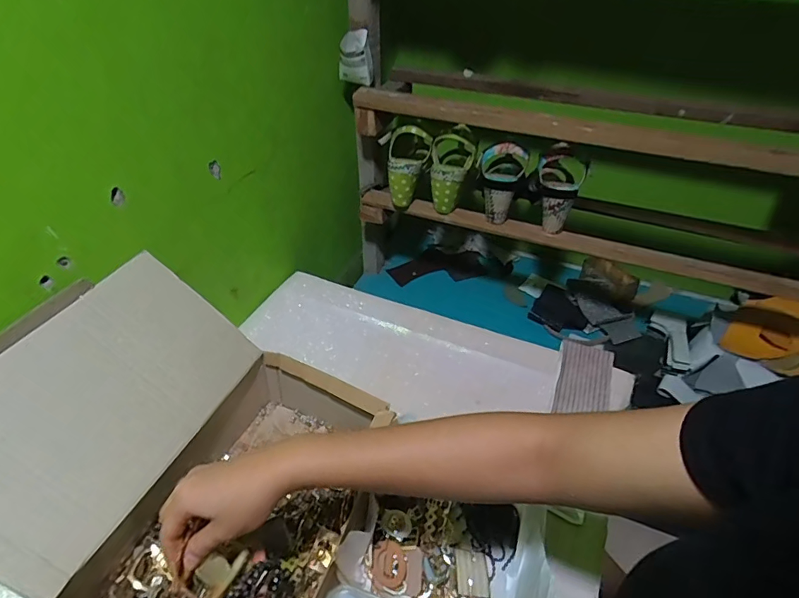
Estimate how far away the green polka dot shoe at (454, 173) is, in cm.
83.6
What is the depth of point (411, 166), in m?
0.81
